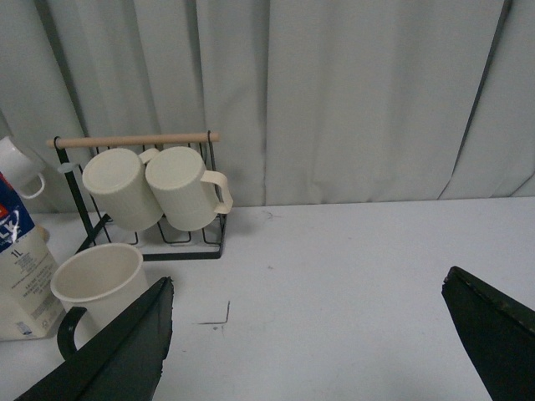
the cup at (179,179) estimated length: 11.7 centimetres.
